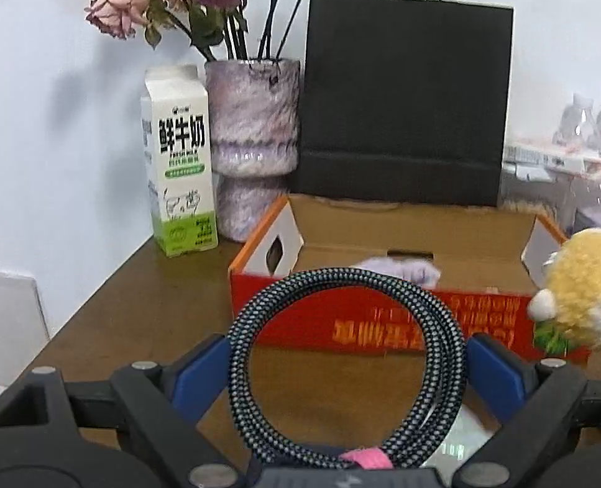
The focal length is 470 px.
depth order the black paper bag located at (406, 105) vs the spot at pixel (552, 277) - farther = black paper bag located at (406, 105)
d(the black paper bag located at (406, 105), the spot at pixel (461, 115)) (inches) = 2.7
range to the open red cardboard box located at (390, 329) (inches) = 14.7
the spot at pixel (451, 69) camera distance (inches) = 20.0
